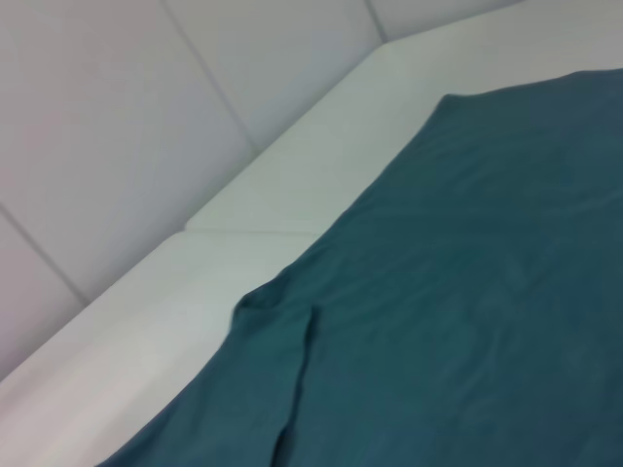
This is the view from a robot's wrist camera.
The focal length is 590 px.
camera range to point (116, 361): 26.5 in.
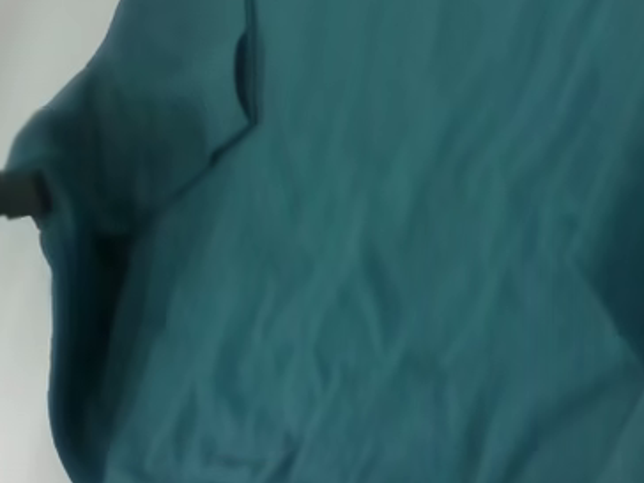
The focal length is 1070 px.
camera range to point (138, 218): 19.7 in.
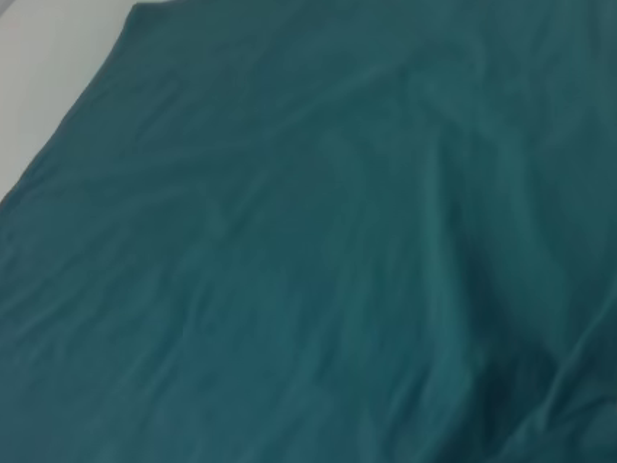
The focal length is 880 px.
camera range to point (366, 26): 23.4 in.
